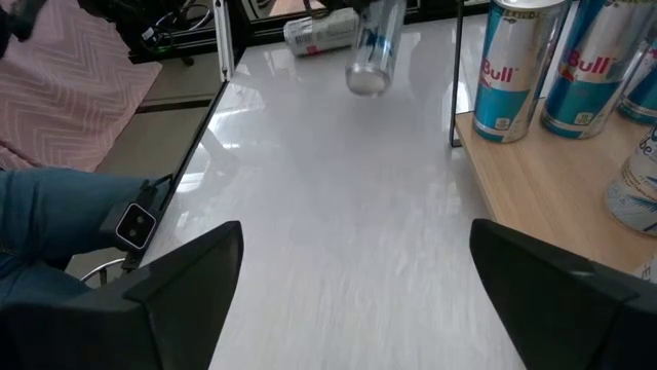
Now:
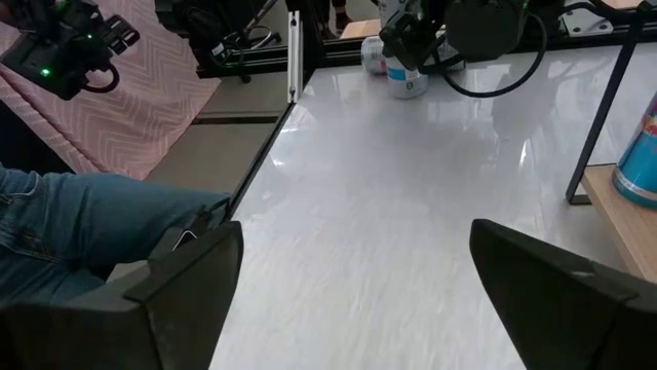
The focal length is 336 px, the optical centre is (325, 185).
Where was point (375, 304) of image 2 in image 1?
[301, 243]
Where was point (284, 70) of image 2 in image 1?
[216, 50]
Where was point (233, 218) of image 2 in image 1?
[177, 190]
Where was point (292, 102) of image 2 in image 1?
[225, 81]
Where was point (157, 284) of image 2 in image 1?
on the gripper
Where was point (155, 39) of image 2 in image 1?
[83, 24]
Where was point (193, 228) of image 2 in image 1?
[138, 201]
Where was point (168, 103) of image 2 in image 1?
[107, 92]
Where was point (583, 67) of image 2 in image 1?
[472, 32]
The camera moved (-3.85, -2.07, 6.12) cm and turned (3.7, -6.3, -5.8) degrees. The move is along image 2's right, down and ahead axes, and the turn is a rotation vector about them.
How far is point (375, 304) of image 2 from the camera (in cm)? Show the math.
Same point in image 1: (301, 243)
Lens distortion: small
Without the rotation = (301, 243) rotated by (-3.7, 6.3, 5.8) degrees = (331, 265)
Disparity in x = 331 - 375 = -44 px
Pixels from centre = 331 - 325 = 6 px
Depth = (focal length * move right - pixels from centre * move ahead) / disparity = (336 * (-3.85) - 6 * 6.12) / (-44) = (-1293.6 - 36.72) / (-44) = -1330.32 / (-44) = 30.2 cm
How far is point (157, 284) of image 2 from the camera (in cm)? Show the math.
Same point in image 1: it moves with the camera, so can't triangulate
Estimated depth ≈ 6.5 cm
